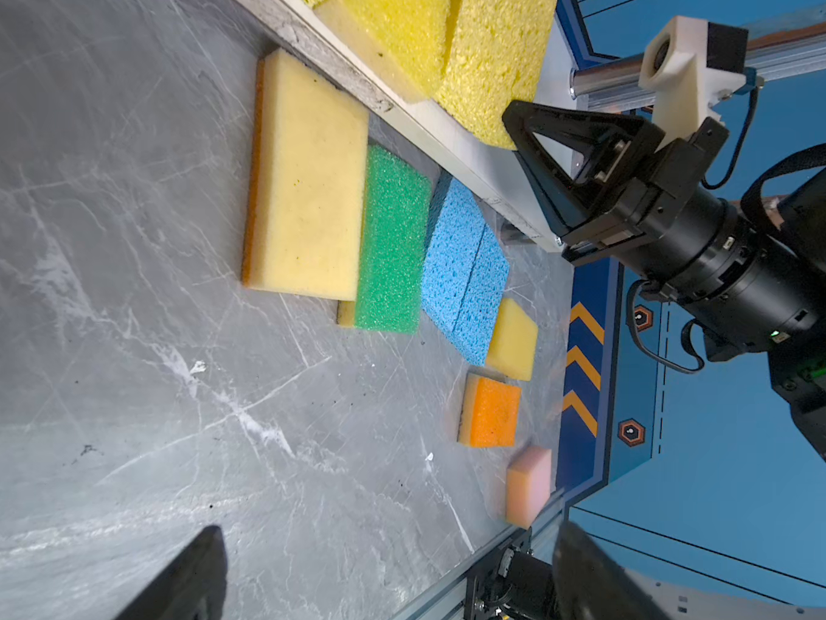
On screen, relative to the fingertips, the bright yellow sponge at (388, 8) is higher.
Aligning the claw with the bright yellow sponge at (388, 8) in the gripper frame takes 0.001 m to the right and 0.119 m up.
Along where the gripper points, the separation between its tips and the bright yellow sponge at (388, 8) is 0.148 m.
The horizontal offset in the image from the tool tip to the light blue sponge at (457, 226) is 0.065 m to the right.
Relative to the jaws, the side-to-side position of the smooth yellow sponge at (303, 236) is 0.047 m to the left.
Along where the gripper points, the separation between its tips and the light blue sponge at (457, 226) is 0.309 m.
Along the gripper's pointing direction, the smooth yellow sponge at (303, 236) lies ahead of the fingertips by 0.162 m.
